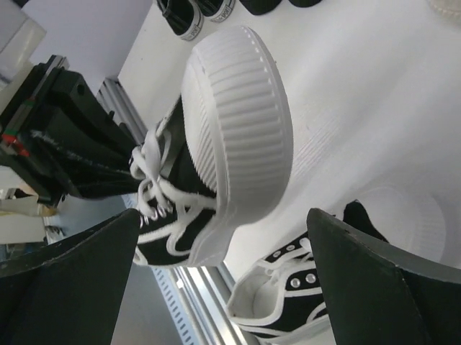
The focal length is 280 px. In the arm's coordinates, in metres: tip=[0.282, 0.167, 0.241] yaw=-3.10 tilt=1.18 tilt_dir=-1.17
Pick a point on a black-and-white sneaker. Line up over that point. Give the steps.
Black-and-white sneaker: at (276, 303)
Going straight down, the gripper lands at: (223, 213)
Error right in the image ≈ -0.058 m (measured in the arm's xy plane; from this camera angle, the point appears right of the landing spot)
Error up in the image ≈ -0.086 m
Image right, in the arm's axes = (cos(yaw), sin(yaw)) = (cos(-3.10), sin(-3.10)) = (-0.999, -0.042)
Image up, in the arm's axes = (-sin(yaw), cos(yaw)) = (0.042, -0.999)
Move = error right · image right + error up · image up = -0.058 · (-0.999, -0.042) + (-0.086) · (0.042, -0.999) = (0.054, 0.088) m
Target = tip + move = (0.282, 0.167) + (0.054, 0.088) = (0.336, 0.255) m
Length of the move = √(0.054² + 0.088²) = 0.103 m
Lined up before moving (within 0.02 m)? 0.103 ≥ 0.02, so no
